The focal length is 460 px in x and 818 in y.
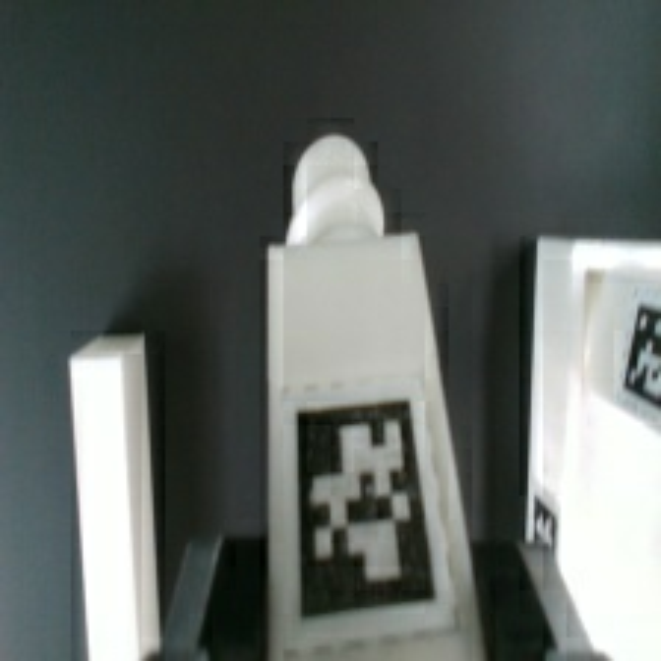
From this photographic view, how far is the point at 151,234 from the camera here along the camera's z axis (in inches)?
8.56

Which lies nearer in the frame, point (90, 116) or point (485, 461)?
point (90, 116)

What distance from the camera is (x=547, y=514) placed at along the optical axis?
0.731 feet

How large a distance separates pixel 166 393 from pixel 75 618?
76 millimetres

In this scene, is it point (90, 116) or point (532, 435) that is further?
point (532, 435)

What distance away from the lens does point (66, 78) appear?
8.25 inches

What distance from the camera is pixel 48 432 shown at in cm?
21.9

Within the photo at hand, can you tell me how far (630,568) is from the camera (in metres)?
0.246

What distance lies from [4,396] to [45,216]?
5.1cm

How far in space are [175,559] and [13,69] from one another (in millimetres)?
145

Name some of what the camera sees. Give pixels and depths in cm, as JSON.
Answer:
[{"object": "white bar", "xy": [110, 488], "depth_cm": 19.6}]

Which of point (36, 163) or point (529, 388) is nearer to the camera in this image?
point (36, 163)

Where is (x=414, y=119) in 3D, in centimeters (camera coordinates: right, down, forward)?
(3.8, -5.6, 22.5)

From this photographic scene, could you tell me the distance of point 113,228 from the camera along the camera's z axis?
0.707 ft

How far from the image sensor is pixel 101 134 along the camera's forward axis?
0.213 m

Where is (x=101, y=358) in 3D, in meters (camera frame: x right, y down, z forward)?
(-0.094, 0.008, 0.189)

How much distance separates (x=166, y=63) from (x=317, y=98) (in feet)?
0.227

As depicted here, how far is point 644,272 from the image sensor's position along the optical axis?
0.178 metres
